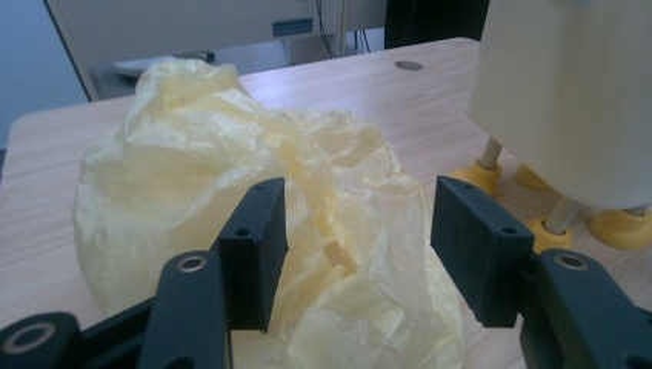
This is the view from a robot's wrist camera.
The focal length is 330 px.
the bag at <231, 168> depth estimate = 12.8 cm
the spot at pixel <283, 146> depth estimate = 16.0 cm
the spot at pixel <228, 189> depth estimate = 12.3 cm
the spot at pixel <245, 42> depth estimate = 147.2 cm
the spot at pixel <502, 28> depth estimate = 21.9 cm
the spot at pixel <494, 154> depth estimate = 28.2 cm
